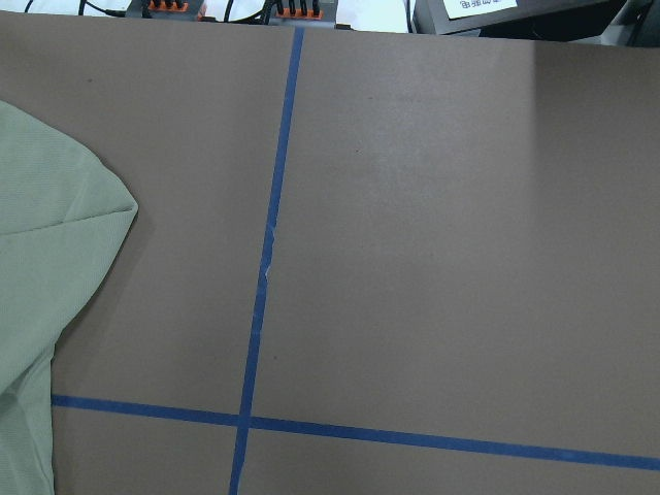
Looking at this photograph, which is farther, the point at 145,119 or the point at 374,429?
the point at 145,119

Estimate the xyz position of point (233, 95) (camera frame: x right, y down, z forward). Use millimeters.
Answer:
(-101, -156, 495)

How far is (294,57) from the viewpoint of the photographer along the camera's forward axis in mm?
501

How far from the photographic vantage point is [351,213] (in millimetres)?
462

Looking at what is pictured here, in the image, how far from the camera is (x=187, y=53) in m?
0.508

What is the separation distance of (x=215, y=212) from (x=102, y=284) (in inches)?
4.98

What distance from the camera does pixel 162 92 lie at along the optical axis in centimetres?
49.9

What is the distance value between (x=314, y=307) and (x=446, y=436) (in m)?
0.161

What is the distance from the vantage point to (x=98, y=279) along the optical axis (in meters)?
0.453

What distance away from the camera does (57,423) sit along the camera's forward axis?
0.429m

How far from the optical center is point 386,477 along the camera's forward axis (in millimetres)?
409

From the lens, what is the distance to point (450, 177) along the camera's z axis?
465 millimetres

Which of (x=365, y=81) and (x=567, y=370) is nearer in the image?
(x=567, y=370)

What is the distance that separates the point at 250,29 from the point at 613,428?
0.520m

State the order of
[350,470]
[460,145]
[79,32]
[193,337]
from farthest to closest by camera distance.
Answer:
[79,32] > [460,145] > [193,337] > [350,470]

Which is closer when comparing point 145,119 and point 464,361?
point 464,361

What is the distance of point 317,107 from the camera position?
1.600 ft

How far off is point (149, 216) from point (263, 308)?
0.148 m

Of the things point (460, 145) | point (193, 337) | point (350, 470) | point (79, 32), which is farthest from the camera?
point (79, 32)

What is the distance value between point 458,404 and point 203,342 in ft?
0.774

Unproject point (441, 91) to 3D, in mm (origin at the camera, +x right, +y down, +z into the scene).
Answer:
(113, -158, 486)

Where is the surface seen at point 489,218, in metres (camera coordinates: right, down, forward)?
(0.151, -0.027, 0.455)

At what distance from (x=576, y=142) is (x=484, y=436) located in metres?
0.293
